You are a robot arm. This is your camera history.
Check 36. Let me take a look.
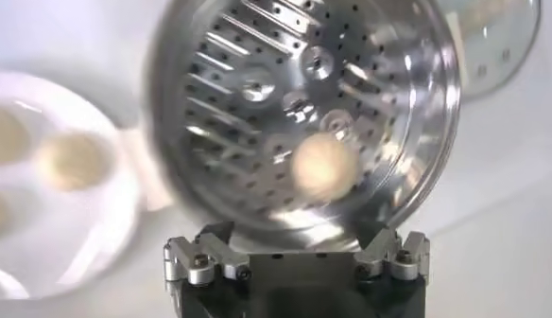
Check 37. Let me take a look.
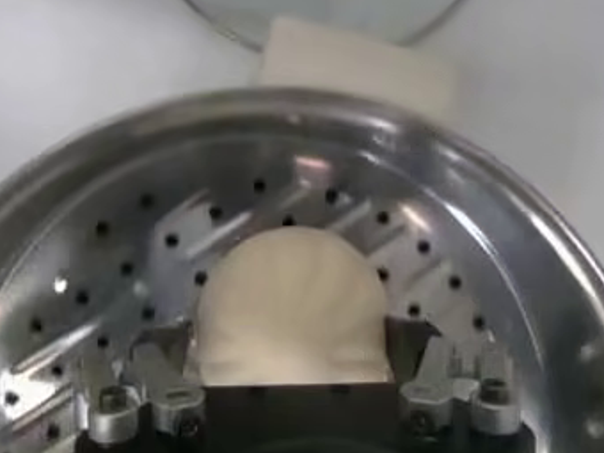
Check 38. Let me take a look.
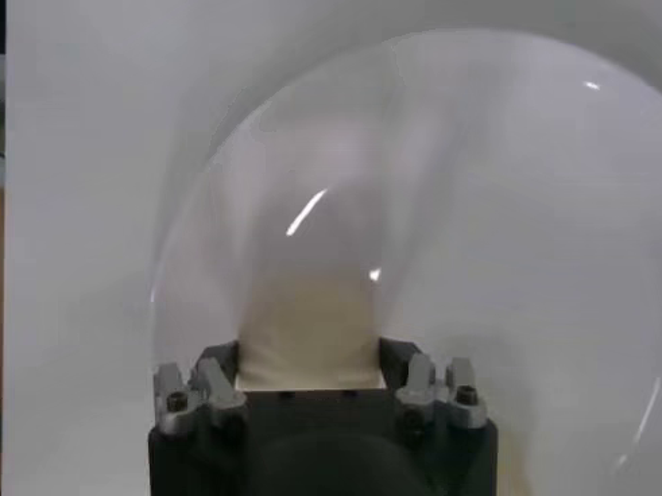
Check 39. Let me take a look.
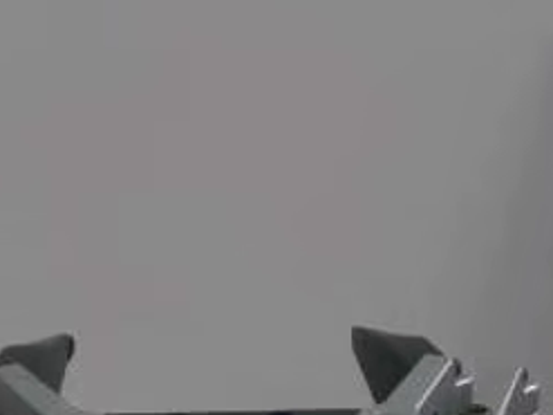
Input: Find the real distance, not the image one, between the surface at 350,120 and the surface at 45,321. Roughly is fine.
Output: Approx. 12 in.
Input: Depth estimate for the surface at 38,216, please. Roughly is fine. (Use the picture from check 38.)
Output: Approx. 9 in.
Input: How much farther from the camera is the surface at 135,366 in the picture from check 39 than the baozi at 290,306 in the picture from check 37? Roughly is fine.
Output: 15 in.
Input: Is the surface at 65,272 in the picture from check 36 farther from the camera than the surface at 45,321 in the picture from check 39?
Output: Nope.
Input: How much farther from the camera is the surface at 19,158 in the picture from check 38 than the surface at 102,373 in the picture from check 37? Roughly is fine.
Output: 3 in.
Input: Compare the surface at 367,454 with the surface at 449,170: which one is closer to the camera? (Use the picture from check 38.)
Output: The surface at 367,454.
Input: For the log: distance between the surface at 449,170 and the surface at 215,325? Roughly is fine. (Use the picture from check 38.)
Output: Approx. 6 in.
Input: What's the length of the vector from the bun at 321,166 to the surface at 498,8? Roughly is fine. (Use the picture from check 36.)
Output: Approx. 16 in.
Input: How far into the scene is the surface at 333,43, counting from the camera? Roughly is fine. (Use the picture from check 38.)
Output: Approx. 10 in.
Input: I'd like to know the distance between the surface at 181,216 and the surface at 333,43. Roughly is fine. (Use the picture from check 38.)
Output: Approx. 5 in.
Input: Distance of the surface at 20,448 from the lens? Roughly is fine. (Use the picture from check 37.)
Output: Approx. 10 in.
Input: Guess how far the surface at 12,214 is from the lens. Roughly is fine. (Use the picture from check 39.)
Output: Approx. 24 in.
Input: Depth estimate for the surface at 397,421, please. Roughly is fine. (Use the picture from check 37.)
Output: Approx. 6 in.
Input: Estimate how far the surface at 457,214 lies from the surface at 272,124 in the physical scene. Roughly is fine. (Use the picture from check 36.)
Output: Approx. 18 in.
